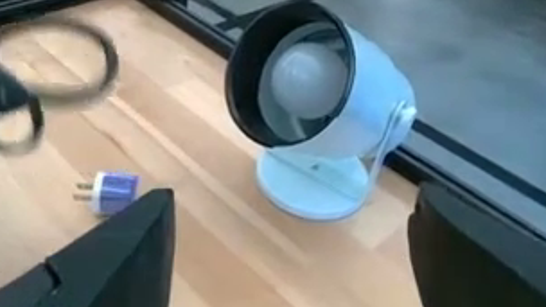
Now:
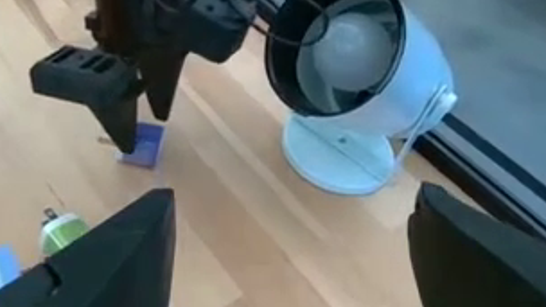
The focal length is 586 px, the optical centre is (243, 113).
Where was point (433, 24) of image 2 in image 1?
[404, 43]
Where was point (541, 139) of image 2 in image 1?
[525, 141]
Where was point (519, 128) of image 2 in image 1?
[502, 134]
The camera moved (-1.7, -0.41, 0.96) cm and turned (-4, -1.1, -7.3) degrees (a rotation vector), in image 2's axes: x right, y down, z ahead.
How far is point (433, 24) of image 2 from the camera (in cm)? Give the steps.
Same point in image 1: (404, 43)
Lens distortion: small
Without the rotation = (404, 43) rotated by (4, 1.1, 7.3) degrees = (428, 23)
Disparity in x = 428 - 433 = -5 px, too small to triangulate
Depth by eye ≈ 257.7 cm
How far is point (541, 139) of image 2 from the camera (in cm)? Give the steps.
Same point in image 1: (525, 141)
Lens distortion: small
Without the rotation = (525, 141) rotated by (4, 1.1, 7.3) degrees = (535, 137)
Disparity in x = 535 - 541 = -6 px, too small to triangulate
Depth by eye ≈ 209.5 cm
